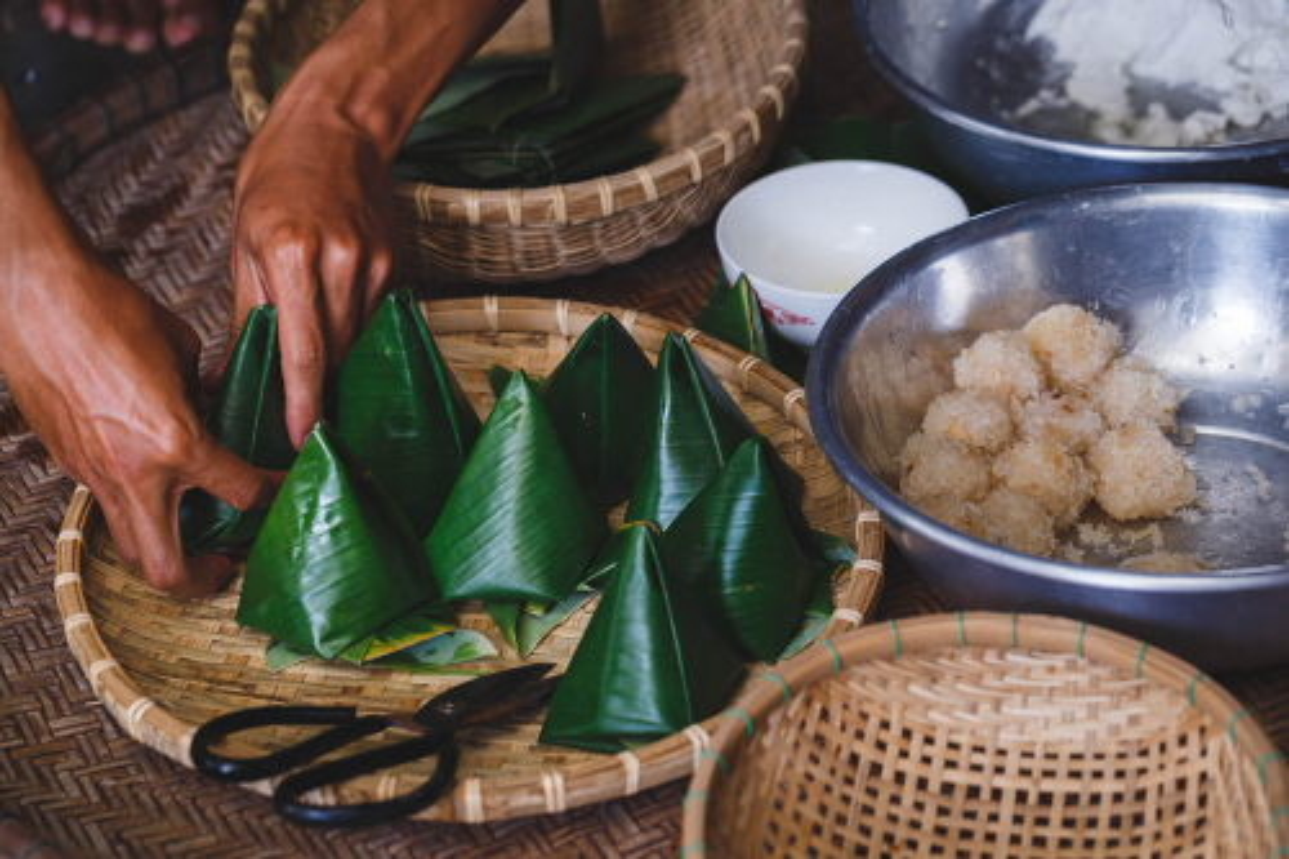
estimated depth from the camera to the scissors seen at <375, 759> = 73.5 centimetres
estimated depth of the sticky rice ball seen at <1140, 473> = 84.8 centimetres
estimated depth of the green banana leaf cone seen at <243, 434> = 88.6 centimetres
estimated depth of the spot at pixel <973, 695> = 72.7 centimetres
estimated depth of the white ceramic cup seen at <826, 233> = 107.5 centimetres
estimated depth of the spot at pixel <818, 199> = 108.5 centimetres
